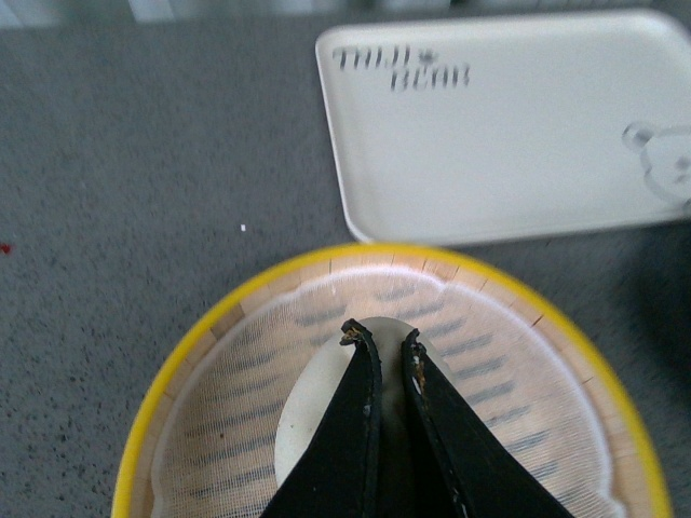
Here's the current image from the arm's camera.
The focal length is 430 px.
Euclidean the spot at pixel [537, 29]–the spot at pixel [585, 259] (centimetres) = 30.2
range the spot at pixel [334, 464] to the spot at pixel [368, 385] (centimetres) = 1.9
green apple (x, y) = Not in the image.
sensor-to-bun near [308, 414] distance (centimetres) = 10.6
